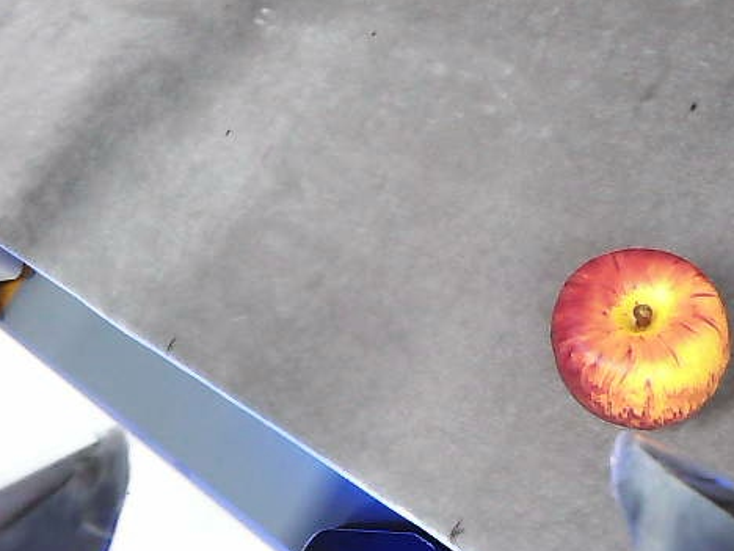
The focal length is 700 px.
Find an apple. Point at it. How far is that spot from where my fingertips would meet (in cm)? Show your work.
Where the fingertips would meet: pixel (375, 452), depth ≈ 13.4 cm
Apple: pixel (642, 336), depth ≈ 27.4 cm
Ahead = object depth - fingertip depth = 27.4 - 13.4 = 14.0 cm
Right of the fingertips ≈ 10.3 cm
Down from the fingertips ≈ -1.8 cm
Straight-line distance = sqrt(ahead^2 + right^2 + down^2) = sqrt(14.0^2 + 10.3^2 + (-1.8)^2) = 17.5 cm
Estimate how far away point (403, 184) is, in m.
0.424
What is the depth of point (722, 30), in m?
0.381
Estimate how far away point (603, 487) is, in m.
0.319
